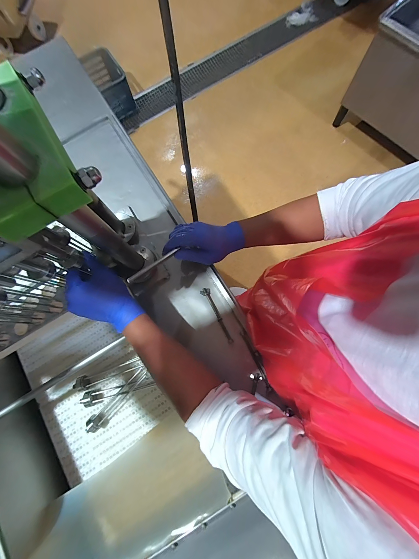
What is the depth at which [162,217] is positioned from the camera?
524 mm

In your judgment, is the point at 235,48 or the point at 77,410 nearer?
the point at 77,410

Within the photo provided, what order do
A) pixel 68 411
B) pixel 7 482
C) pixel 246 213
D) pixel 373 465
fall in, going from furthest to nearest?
pixel 246 213
pixel 68 411
pixel 7 482
pixel 373 465

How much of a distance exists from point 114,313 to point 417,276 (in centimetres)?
39.3

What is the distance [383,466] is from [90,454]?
2.130ft

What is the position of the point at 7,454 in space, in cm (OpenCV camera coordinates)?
(-45.7, 39.4, 51.3)

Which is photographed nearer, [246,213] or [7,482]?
[7,482]

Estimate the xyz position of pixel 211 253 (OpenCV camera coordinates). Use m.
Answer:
(0.003, -0.049, 0.432)

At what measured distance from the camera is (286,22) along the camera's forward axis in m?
1.926

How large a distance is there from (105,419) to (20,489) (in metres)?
0.187

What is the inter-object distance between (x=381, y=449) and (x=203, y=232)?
35.6cm

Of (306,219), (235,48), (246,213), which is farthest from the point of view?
(235,48)

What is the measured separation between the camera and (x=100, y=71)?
178.2 centimetres

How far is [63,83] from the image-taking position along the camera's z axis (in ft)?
2.020

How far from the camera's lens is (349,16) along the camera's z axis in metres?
1.810

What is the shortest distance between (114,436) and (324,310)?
586 mm

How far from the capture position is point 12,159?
186 mm

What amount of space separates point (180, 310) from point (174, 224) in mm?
197

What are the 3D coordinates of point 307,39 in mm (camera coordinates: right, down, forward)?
(747, -1832, 1731)

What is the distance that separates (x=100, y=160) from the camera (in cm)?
56.8

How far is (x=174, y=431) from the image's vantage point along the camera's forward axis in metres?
0.530

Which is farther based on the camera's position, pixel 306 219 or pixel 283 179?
pixel 283 179

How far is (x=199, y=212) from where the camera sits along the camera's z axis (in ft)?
5.261
